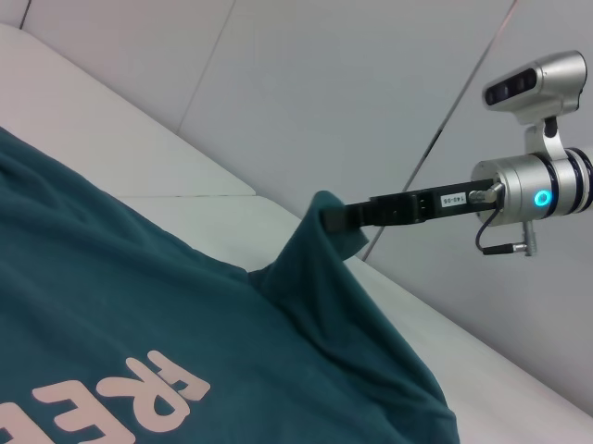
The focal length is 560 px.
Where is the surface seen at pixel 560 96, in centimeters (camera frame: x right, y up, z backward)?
(21.1, 10.1, -44.5)

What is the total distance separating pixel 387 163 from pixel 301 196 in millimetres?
140

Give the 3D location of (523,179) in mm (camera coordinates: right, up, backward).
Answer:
(186, 37, -453)

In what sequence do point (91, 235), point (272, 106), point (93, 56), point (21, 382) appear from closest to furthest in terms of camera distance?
point (21, 382) < point (91, 235) < point (272, 106) < point (93, 56)

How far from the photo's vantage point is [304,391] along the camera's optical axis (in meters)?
0.40

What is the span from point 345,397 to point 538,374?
0.41 meters

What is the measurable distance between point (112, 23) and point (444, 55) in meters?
0.56

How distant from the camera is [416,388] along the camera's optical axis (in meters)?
0.44

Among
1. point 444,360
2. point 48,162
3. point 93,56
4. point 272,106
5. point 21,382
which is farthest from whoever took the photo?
point 93,56

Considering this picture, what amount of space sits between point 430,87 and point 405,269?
0.25 meters

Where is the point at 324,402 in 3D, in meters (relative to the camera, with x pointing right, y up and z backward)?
(0.024, -0.126, -0.401)

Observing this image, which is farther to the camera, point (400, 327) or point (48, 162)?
point (400, 327)

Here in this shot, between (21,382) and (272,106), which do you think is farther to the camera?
(272,106)

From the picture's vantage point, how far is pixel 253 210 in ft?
2.52

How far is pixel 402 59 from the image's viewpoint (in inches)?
30.30

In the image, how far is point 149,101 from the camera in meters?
0.95

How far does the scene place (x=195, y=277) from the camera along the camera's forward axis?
0.45 m

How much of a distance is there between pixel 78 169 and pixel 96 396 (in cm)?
33.8

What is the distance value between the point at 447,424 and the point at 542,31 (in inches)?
20.10

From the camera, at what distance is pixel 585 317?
2.307 ft

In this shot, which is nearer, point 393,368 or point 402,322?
point 393,368

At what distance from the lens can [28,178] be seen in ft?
1.58

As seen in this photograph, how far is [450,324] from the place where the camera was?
74.5cm
